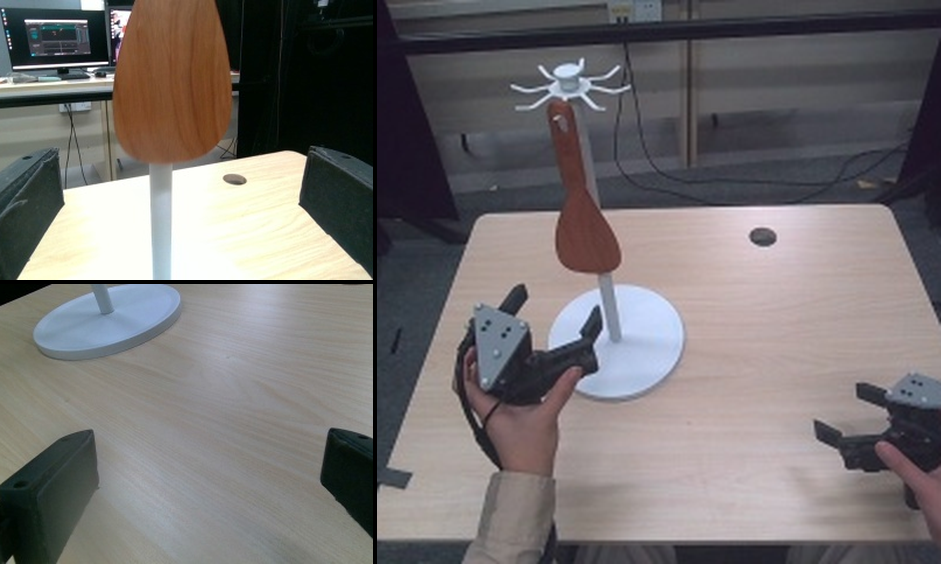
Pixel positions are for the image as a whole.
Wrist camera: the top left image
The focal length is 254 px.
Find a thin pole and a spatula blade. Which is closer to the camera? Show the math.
Thin pole: at (160, 222), depth ≈ 21.6 cm
Spatula blade: at (171, 88), depth ≈ 15.0 cm
Compare the depths: 15.0 < 21.6
Closer: spatula blade
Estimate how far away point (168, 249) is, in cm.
23.0
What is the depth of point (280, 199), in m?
0.478
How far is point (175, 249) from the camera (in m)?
0.359
